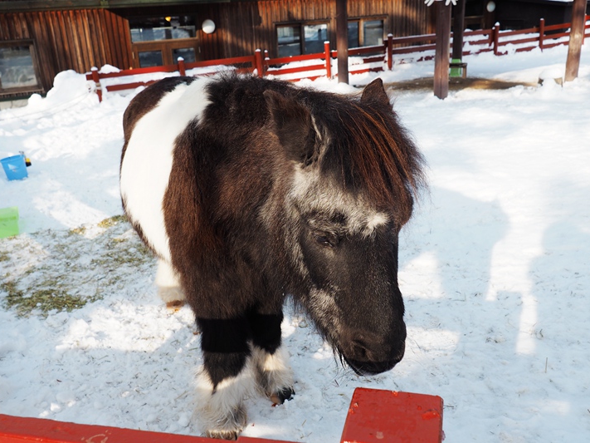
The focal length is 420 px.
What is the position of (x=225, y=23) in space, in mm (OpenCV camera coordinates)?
(-2690, -7621, 16288)

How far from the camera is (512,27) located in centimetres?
2225

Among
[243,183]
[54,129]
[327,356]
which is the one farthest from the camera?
[54,129]

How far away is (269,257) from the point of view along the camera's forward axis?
6.96 ft

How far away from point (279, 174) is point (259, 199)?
0.18 meters

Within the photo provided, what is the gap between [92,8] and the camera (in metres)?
14.3

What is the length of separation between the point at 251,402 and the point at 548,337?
2.34 m

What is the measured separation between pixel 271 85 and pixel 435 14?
20.6 m

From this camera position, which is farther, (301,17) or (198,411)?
(301,17)

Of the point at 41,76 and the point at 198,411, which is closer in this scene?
the point at 198,411

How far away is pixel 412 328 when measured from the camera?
3.53m

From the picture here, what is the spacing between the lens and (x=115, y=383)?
316cm

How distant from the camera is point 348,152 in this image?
1745mm

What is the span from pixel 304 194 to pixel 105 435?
1172 millimetres

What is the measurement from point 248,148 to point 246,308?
104 cm

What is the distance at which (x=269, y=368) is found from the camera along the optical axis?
2.97 metres

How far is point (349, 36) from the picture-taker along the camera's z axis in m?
18.8

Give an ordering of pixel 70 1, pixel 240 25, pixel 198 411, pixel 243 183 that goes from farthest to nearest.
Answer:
1. pixel 240 25
2. pixel 70 1
3. pixel 198 411
4. pixel 243 183

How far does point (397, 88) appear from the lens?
516 inches

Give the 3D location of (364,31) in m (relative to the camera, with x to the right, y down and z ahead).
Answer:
(3.11, -8.45, 18.83)

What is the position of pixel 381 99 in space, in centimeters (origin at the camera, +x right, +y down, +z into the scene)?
(43, -62, 213)

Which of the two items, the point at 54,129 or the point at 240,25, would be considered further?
the point at 240,25

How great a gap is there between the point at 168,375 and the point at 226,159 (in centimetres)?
194
